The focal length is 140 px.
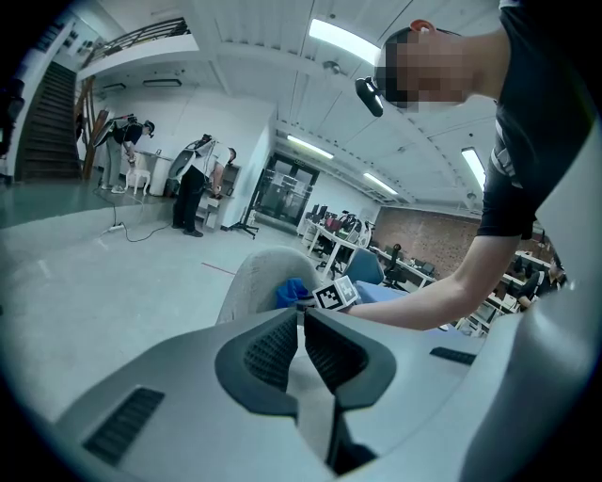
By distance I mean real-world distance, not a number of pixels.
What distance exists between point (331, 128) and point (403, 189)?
312.5 centimetres

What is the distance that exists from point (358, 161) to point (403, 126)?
2.037 m

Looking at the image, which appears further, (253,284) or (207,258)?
(207,258)

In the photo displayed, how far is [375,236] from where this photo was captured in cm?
534.4

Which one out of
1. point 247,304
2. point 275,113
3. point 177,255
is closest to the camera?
point 247,304

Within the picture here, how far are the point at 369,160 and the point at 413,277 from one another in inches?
139.25

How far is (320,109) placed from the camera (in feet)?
7.275

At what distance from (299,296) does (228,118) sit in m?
3.544

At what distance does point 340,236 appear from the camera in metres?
2.297

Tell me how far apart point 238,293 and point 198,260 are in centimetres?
160.8

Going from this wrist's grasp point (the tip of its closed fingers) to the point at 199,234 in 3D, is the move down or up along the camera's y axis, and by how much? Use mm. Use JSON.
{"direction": "up", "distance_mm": 107}

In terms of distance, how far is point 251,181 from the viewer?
131.30 inches

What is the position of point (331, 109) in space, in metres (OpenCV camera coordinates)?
(0.584, -2.413, 2.106)

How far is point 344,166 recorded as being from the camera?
419.1 centimetres

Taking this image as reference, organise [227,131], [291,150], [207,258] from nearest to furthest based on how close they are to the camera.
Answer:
[207,258]
[227,131]
[291,150]

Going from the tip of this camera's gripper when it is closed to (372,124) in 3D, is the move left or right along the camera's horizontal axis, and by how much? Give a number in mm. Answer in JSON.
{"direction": "right", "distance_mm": 1331}

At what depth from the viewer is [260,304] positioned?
368mm

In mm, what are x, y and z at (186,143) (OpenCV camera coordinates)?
(-2393, -1995, 2194)

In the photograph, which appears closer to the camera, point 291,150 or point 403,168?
point 403,168

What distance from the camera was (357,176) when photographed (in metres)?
4.282

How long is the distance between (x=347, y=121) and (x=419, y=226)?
12.309 ft

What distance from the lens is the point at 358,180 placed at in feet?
14.213

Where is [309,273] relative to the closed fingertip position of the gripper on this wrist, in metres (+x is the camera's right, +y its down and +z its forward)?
(0.024, 0.066, 0.361)

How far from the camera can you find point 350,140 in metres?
2.905

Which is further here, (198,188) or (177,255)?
(198,188)

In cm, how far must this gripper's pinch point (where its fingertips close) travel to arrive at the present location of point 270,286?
30.3

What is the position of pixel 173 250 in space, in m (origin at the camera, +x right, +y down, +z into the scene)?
(-1.527, 0.154, 1.382)
